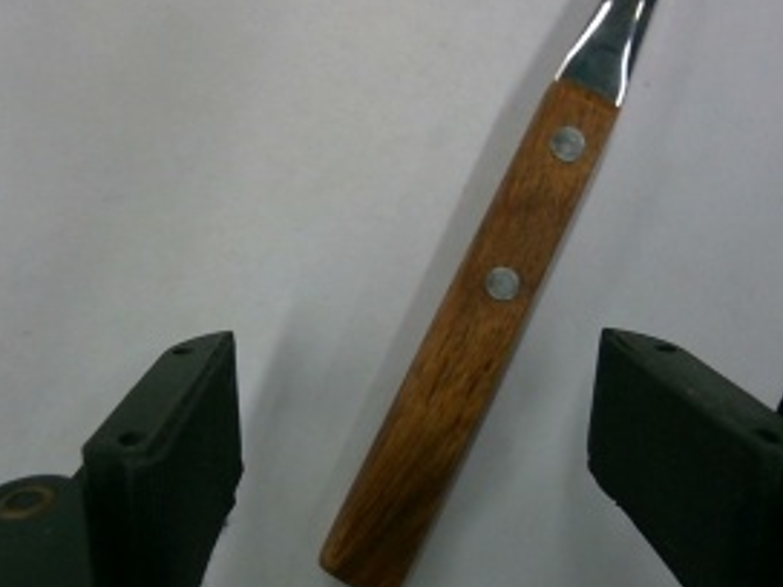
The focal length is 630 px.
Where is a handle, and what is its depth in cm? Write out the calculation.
Location: (476, 343)
Edges: (353, 586), (590, 93)
Size in the image = √((590 - 353)² + (586 - 93)²) = 547 px
Actual size ≈ 10.4 cm
Depth = focal length · actual size / size in the image = 630 · 10.4 / 547 = 12.0 cm
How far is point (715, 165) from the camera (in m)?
0.123
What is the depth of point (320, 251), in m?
0.122
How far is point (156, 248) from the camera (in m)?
0.122
